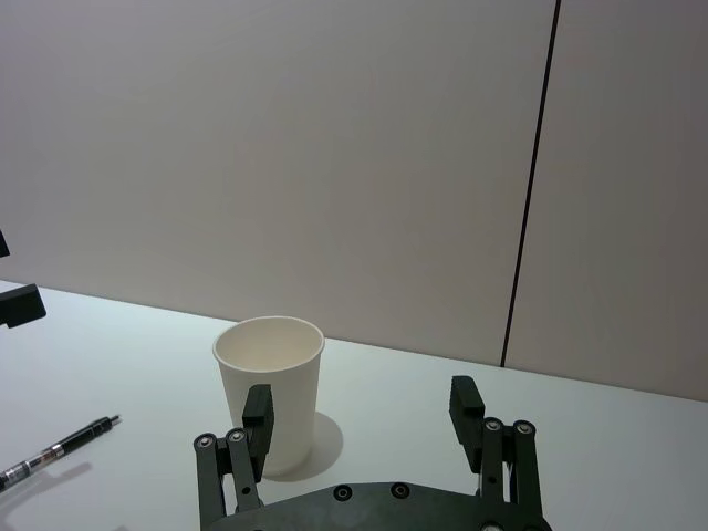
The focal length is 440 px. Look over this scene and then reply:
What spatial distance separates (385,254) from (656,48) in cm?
31.9

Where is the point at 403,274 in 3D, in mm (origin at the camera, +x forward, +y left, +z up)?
(521, -63, -10)

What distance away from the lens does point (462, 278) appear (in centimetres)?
50.0

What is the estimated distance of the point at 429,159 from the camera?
466 millimetres

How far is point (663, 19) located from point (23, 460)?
25.50 inches

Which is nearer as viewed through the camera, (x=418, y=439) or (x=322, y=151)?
(x=418, y=439)

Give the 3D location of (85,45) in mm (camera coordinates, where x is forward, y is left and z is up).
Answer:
(538, 330, 275)

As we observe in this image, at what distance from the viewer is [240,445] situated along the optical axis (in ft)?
0.440

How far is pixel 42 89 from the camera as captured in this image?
0.578m

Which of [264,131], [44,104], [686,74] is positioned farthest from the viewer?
[44,104]

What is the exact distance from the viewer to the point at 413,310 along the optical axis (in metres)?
0.533

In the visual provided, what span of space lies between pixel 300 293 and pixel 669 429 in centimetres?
42.6

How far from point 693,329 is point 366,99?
412 millimetres

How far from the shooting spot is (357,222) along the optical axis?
516 mm

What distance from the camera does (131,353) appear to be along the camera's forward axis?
0.538 m

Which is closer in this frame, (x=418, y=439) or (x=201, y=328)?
(x=418, y=439)

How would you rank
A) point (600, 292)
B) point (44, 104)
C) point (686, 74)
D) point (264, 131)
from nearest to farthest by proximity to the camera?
1. point (686, 74)
2. point (600, 292)
3. point (264, 131)
4. point (44, 104)

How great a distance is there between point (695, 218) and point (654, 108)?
11.1 centimetres

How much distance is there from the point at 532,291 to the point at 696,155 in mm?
192

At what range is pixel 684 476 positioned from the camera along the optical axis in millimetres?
372

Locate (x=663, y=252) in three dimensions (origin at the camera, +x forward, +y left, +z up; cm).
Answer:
(42.5, -30.8, 1.3)

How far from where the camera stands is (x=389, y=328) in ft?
1.808

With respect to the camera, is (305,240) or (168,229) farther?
(168,229)
